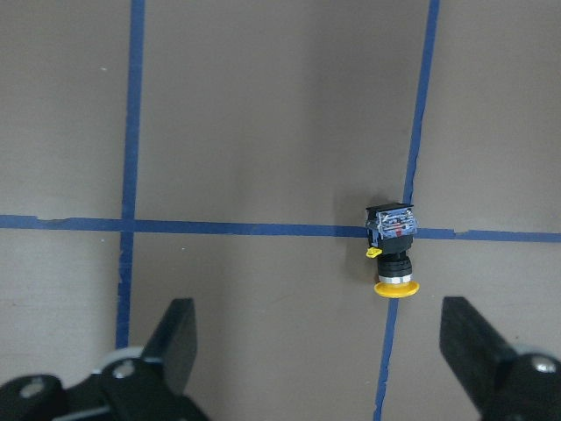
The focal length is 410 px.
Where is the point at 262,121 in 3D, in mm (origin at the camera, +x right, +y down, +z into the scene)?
(-20, -71, 333)

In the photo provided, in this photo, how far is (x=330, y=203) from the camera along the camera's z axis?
1.176 ft

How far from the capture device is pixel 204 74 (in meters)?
0.317

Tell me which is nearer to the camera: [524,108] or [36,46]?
[36,46]

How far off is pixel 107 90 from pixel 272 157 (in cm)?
13.4

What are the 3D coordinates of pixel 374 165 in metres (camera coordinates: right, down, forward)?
(0.077, -0.039, 0.363)

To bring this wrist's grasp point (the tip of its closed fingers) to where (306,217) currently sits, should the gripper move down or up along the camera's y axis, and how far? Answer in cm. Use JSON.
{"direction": "up", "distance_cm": 3.2}

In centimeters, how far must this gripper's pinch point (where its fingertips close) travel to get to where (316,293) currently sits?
21.3

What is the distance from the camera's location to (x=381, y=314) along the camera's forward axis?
0.388 m

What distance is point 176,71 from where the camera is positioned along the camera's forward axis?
313mm

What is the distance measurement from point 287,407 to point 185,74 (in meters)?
0.304

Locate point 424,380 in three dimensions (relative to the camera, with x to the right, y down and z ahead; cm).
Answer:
(13.7, 17.1, 41.0)

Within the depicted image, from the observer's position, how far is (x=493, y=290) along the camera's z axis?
41.4 centimetres

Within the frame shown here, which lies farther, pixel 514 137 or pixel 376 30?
pixel 514 137

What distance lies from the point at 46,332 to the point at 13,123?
0.160 meters

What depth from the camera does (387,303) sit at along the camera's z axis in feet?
1.273

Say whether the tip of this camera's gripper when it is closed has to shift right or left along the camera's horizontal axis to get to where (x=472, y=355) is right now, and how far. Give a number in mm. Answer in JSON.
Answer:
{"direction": "right", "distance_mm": 42}

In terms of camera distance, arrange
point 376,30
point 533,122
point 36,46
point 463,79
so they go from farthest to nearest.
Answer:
point 533,122, point 463,79, point 376,30, point 36,46

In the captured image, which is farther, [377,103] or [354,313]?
[354,313]

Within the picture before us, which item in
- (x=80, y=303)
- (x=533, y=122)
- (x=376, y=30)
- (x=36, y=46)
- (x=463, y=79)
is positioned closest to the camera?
(x=36, y=46)

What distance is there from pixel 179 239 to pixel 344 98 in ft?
0.591

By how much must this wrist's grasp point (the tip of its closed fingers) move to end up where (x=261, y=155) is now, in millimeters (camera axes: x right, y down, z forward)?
(-33, -83, 178)

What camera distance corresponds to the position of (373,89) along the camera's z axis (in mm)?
352

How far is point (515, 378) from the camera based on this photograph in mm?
96

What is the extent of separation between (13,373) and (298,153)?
284 millimetres

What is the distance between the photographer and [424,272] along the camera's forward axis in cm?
39.2
